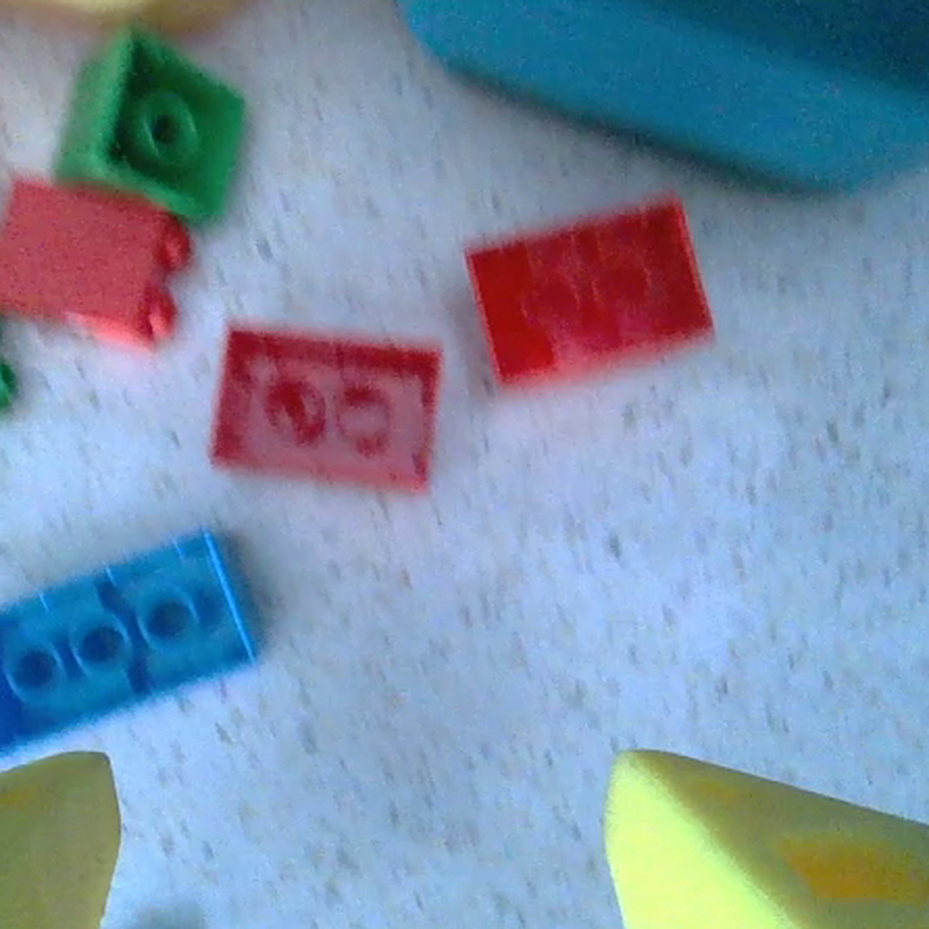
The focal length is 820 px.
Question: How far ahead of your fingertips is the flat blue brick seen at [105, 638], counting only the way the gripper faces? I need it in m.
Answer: 0.079 m

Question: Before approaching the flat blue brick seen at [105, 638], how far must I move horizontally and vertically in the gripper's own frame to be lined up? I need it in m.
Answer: 0.055 m to the left and 0.037 m down

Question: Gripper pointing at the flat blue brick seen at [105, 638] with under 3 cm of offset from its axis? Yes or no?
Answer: no

